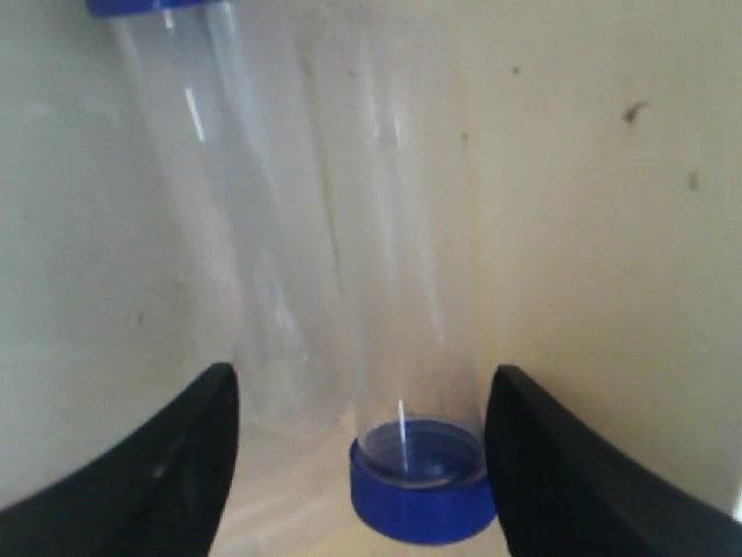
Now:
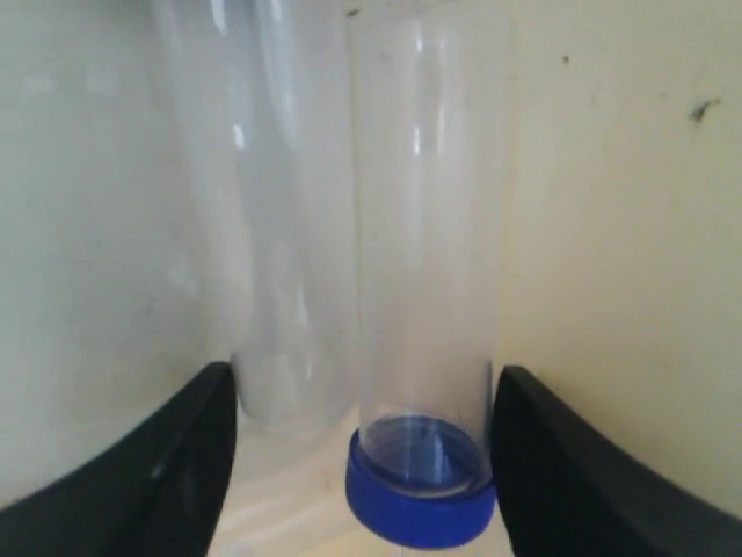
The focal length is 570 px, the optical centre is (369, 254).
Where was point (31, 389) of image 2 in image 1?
[18, 387]
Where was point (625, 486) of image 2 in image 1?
on the gripper
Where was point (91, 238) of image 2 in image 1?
[74, 242]
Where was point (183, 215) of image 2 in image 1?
[163, 219]
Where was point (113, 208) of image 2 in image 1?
[95, 213]
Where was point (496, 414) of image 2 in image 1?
on the gripper
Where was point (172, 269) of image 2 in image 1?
[152, 271]
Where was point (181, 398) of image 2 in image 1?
on the gripper
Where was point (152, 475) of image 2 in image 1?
on the gripper
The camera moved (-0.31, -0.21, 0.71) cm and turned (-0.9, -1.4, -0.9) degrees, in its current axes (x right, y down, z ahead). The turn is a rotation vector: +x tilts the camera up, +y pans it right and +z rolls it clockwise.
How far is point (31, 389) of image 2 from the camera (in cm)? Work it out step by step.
Same point in image 1: (18, 387)
Lens distortion: small
With the camera's turn undone = (18, 387) rotated by (0.9, 1.4, 0.9) degrees = (36, 370)
Disparity in y = 370 - 389 = -19 px
Pixels from centre = 370 - 254 = 116 px
Depth = (focal length · move down - pixels from centre · move ahead) / disparity = (570 · (-0.21) - 116 · 0.71) / (-19) = (-119.7 - 82.36) / (-19) = -202.06 / (-19) = 10.6 cm
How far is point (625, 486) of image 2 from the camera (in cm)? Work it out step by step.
Same point in image 1: it moves with the camera, so can't triangulate
Depth by eye ≈ 7.5 cm
